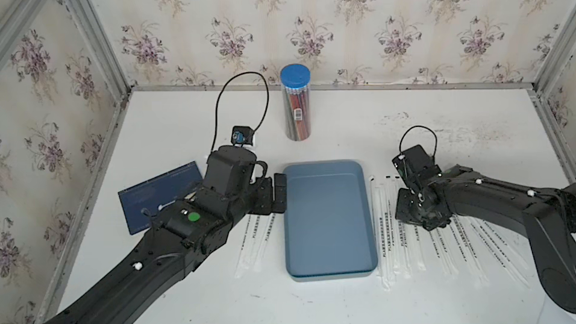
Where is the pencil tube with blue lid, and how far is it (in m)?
(296, 78), 0.978 m
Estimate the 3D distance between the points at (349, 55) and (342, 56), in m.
0.021
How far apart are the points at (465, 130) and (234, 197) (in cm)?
72.1
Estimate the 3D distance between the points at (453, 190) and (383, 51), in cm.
61.2
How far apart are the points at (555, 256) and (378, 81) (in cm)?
83.1
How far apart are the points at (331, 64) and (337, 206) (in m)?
0.426
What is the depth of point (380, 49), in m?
1.191
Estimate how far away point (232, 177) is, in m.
0.610
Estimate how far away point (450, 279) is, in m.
0.888
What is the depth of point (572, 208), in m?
0.550
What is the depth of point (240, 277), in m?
0.892
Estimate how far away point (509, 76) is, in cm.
127.1
